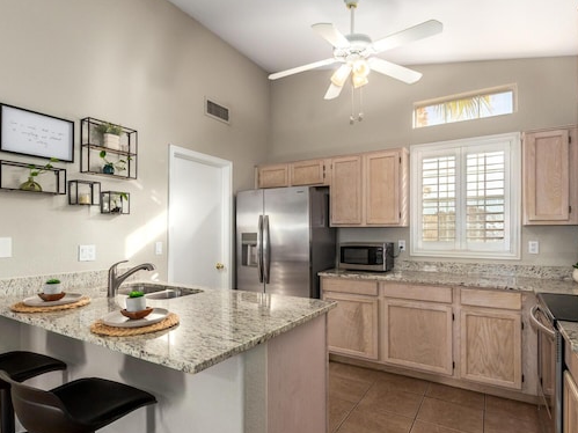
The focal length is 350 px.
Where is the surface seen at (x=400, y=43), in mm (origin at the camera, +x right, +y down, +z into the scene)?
(744, -1162, 2412)

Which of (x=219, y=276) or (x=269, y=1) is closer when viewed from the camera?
(x=269, y=1)

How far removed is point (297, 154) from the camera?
472 cm

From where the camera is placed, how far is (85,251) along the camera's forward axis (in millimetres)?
2600

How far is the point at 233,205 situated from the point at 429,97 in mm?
2483

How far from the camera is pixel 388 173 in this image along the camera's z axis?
373 centimetres

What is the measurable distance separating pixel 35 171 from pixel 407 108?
3.59m

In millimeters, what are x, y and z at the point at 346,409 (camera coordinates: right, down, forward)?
(449, 1505, 2739)

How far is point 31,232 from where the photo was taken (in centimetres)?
230

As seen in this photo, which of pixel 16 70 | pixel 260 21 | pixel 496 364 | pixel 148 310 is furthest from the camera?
pixel 260 21

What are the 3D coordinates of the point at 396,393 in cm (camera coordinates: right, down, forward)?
(92, 152, 304)

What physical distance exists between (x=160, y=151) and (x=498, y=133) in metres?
3.25

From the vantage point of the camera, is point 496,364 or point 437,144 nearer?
point 496,364

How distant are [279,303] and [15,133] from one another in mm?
2007

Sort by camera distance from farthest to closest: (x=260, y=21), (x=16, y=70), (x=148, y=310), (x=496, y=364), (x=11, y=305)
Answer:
1. (x=260, y=21)
2. (x=496, y=364)
3. (x=16, y=70)
4. (x=11, y=305)
5. (x=148, y=310)

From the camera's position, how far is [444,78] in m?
3.84

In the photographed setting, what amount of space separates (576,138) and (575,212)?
0.60 metres

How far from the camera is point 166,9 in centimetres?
334

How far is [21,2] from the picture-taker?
2283 millimetres

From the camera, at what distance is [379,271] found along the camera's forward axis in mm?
3660

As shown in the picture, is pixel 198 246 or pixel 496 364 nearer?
pixel 496 364

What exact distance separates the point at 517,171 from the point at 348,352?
237cm

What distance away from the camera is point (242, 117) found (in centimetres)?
441
